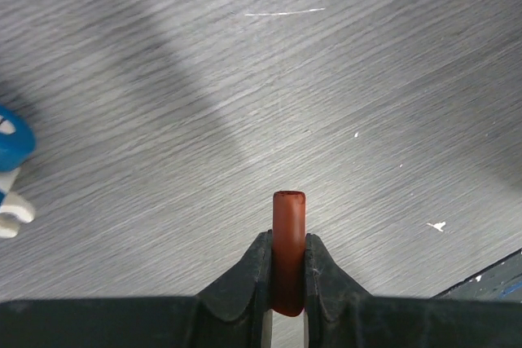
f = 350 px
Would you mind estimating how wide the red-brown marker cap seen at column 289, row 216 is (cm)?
1.0 cm

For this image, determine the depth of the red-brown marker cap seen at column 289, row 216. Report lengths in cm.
11.4 cm

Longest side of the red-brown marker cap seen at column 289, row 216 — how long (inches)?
1.7 in

